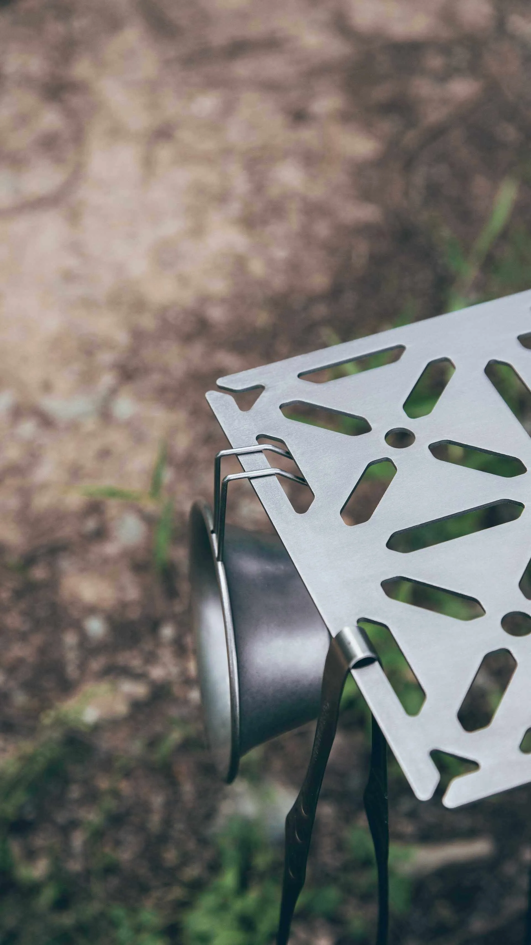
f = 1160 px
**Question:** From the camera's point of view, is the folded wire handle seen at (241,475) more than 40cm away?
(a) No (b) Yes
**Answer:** b

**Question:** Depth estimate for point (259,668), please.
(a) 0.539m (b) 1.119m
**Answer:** a

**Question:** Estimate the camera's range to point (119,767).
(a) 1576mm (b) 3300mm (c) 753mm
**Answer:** c

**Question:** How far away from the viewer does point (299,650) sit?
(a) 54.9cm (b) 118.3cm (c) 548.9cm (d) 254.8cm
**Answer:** a

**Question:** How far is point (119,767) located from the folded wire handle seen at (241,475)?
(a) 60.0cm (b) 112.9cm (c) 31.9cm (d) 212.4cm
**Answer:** c

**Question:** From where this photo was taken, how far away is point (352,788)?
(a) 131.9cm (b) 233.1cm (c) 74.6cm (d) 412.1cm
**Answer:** c

